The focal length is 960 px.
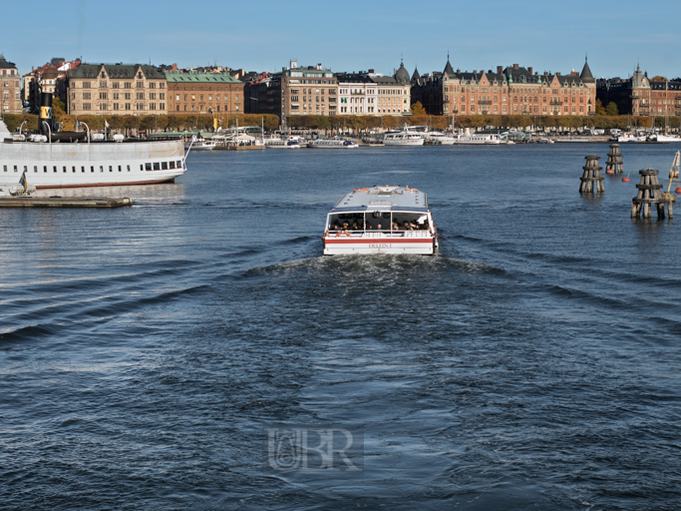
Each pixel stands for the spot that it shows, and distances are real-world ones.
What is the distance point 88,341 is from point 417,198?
18345mm

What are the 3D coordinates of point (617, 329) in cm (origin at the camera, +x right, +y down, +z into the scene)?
(658, 177, 2303)

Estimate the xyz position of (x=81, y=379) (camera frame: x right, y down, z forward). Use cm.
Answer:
(-509, 244, 1874)

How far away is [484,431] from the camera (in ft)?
51.7

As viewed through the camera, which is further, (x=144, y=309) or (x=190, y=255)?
(x=190, y=255)

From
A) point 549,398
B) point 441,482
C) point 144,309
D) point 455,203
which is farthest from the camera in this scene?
point 455,203

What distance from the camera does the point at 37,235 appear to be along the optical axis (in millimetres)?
43900

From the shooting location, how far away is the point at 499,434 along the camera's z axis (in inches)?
614

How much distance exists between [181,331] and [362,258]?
972cm

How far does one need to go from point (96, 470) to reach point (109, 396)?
3628 mm

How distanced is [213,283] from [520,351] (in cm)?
1180

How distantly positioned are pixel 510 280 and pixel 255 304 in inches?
333

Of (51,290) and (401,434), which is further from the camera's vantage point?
(51,290)

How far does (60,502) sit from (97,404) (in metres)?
4.22

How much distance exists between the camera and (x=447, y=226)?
47.7m

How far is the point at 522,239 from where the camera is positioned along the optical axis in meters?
41.4

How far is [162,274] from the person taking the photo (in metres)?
31.4

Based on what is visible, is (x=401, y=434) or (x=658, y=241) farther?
(x=658, y=241)

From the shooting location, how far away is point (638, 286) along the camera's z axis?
1126 inches

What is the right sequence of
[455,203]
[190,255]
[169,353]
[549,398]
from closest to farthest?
[549,398] < [169,353] < [190,255] < [455,203]

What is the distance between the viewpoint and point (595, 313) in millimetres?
24838

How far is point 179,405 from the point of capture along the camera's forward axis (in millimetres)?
17097

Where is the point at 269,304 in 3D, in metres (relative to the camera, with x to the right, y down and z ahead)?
(-1.90, 1.33, 25.77)
